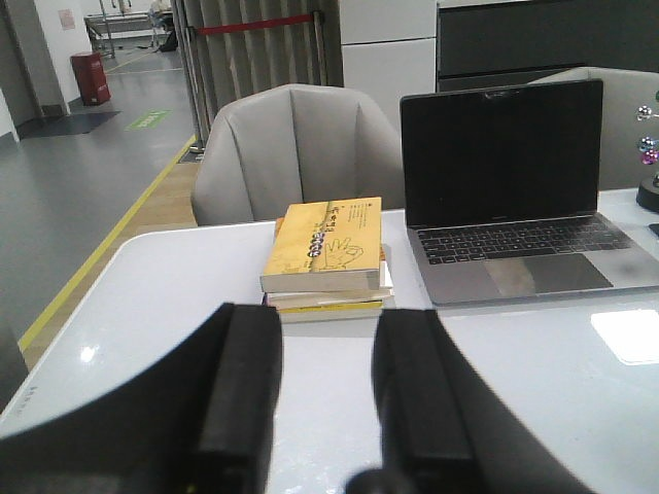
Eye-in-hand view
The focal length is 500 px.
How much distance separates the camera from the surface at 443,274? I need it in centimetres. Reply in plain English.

In camera coordinates, the surface at 443,274 has a depth of 68.1 centimetres.

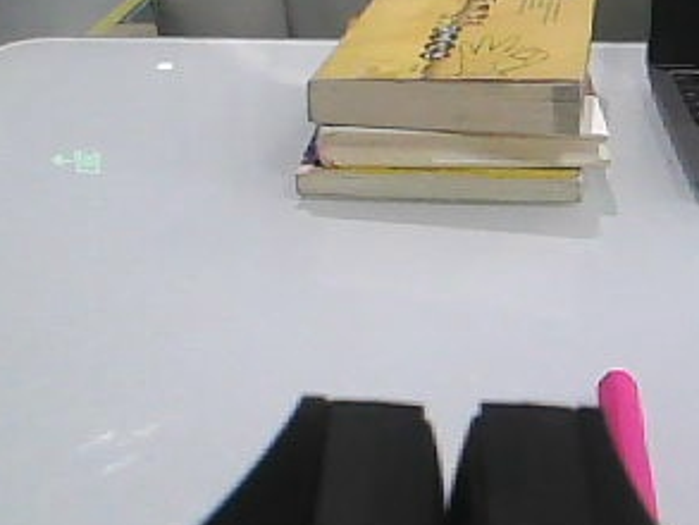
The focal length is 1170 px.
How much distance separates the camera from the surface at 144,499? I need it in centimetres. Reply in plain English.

In camera coordinates, the surface at 144,499 has a depth of 41.1 centimetres.

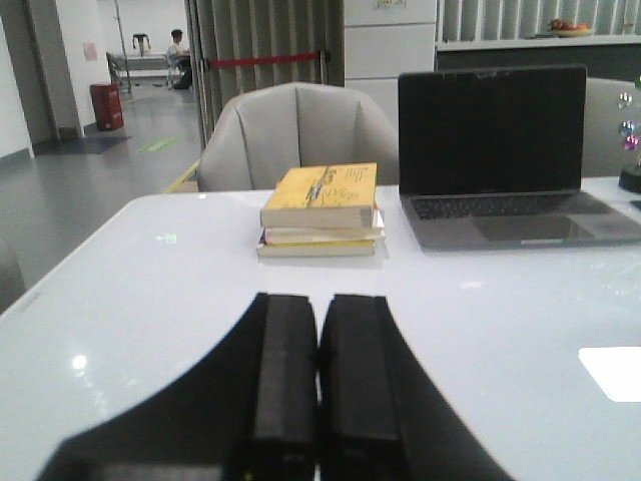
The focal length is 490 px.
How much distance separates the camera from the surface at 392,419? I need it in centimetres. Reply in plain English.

In camera coordinates, the surface at 392,419 has a depth of 7.5 centimetres.

